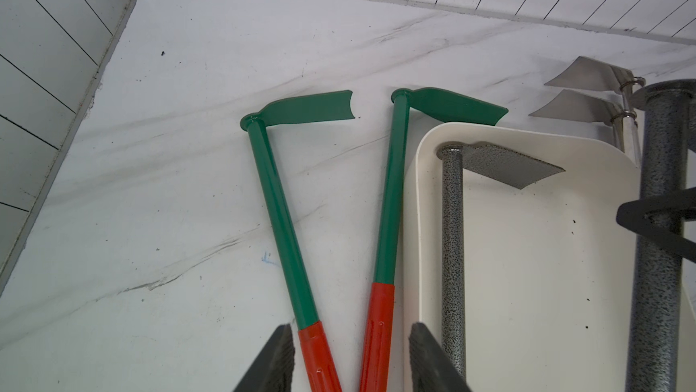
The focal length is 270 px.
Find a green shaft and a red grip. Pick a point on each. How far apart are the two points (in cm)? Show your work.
Green shaft: at (292, 262), depth: about 27.4 cm
Red grip: at (377, 340), depth: about 25.8 cm
Difference across the image: about 10.6 cm
Depth difference = 27.4 - 25.8 = 1.6 cm
Straight-line distance = sqrt(difference across the image^2 + depth difference^2) = sqrt(10.6^2 + 1.6^2) = 10.7 cm
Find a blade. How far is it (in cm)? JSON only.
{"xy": [589, 73], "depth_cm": 40.4}
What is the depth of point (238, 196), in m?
0.311
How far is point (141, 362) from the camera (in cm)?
24.9
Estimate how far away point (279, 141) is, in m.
0.340
